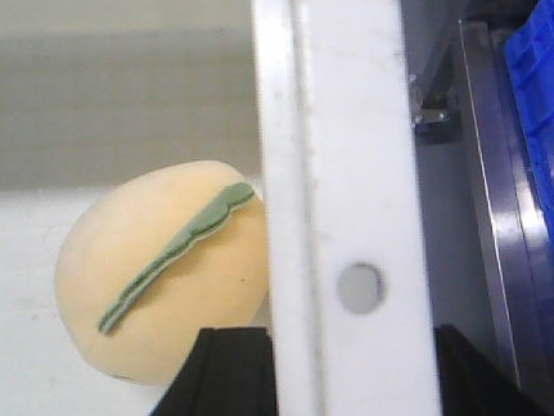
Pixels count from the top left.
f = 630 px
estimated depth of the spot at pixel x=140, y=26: 12.2 inches
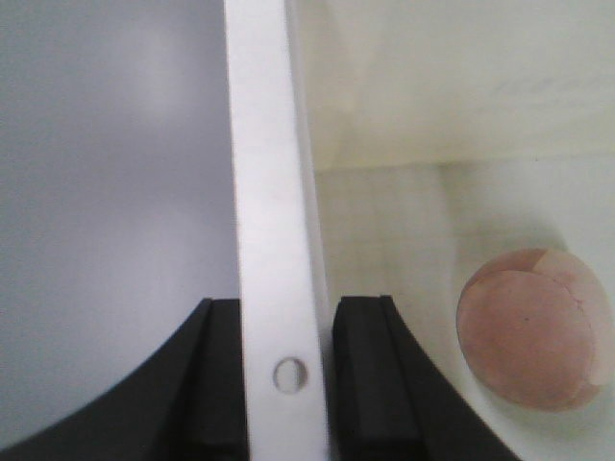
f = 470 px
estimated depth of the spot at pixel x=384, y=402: 3.0 inches
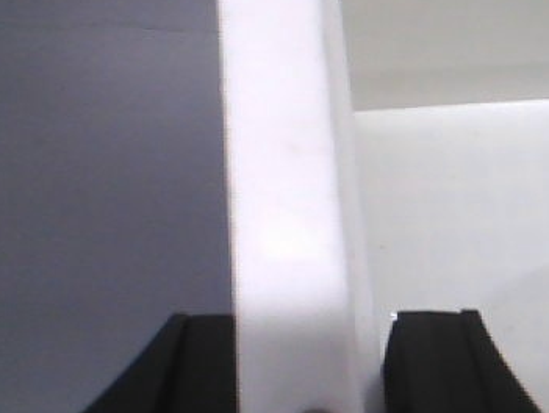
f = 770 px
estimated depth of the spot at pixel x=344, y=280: 3.3 inches
